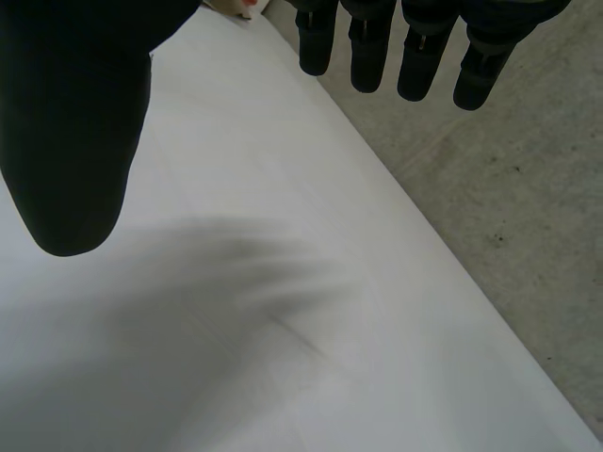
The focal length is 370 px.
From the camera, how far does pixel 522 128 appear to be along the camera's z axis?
602mm

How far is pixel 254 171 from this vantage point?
333 millimetres

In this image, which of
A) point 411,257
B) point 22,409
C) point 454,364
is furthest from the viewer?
point 411,257

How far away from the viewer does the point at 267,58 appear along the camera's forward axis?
643 millimetres

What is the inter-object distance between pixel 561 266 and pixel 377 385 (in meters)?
0.472

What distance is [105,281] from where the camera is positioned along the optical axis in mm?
169

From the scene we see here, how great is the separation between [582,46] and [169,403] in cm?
71.9

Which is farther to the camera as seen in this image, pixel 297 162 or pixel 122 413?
pixel 297 162

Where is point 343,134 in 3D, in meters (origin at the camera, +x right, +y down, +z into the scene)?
(0.080, -0.158, 0.663)

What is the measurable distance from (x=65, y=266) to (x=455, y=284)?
50.4 cm

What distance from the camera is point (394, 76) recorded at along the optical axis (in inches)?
28.99

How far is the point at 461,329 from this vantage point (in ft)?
1.416

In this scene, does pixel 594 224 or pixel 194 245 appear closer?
pixel 194 245

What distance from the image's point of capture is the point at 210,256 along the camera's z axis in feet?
0.742

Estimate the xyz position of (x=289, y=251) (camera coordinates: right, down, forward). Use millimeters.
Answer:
(-7, 22, 287)

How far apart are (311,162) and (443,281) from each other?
244 mm

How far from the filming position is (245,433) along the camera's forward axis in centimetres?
16.6

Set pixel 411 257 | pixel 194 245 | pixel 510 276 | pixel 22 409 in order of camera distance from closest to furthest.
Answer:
pixel 22 409
pixel 194 245
pixel 411 257
pixel 510 276

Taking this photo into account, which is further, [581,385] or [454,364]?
[581,385]

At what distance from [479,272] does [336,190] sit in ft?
1.152

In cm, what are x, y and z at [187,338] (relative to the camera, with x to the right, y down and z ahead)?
(-5.3, 5.6, 17.9)

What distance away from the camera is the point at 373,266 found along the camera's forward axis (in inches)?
14.68

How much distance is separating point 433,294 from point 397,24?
565 mm
